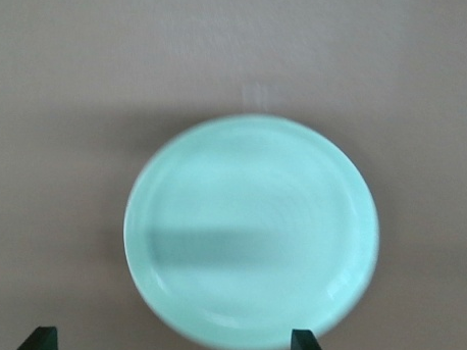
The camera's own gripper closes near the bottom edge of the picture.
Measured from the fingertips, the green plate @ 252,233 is 15.6 centimetres away.
